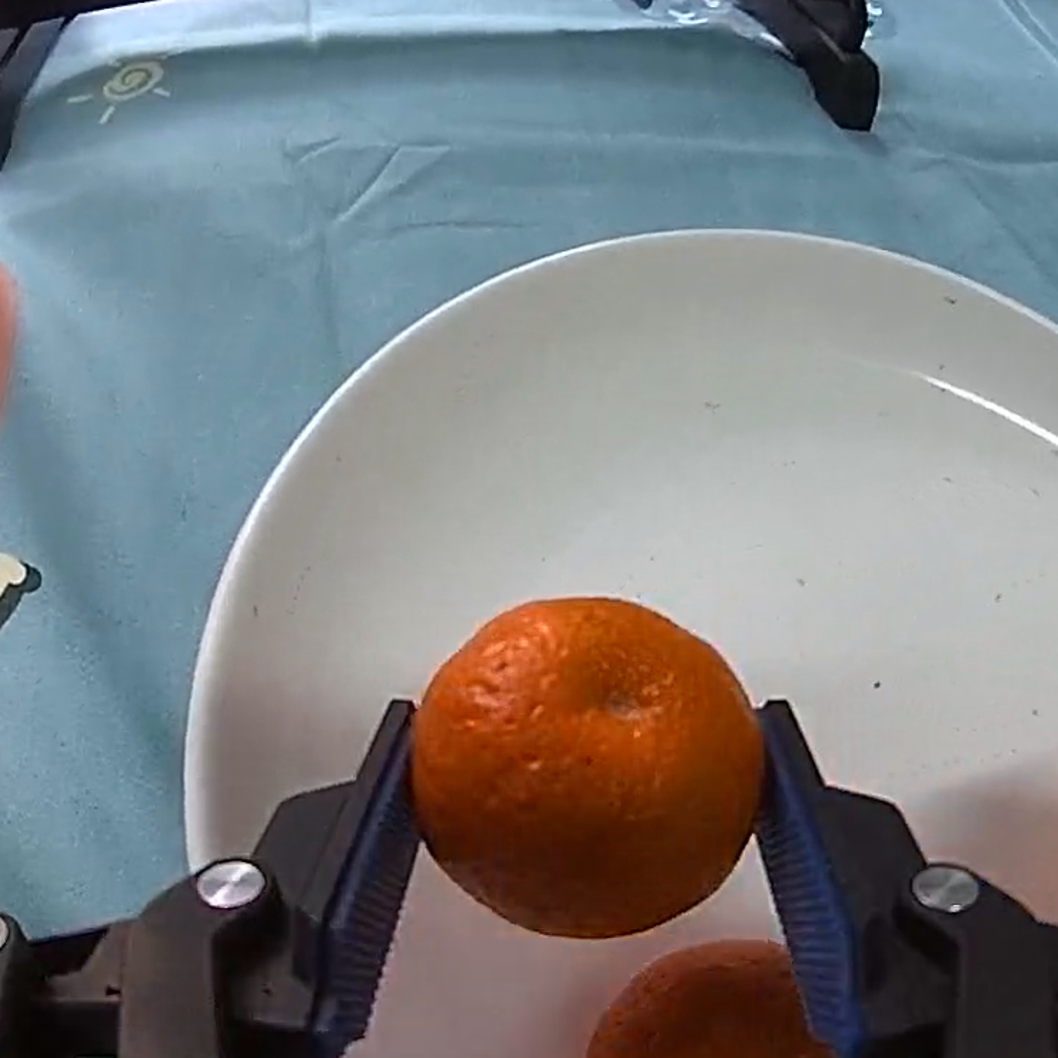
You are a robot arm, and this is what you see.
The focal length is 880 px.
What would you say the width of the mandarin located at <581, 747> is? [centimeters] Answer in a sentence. It's about 4.2 centimeters across.
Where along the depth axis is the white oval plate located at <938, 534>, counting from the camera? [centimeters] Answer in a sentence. The camera is 20.3 centimeters from the white oval plate located at <938, 534>.
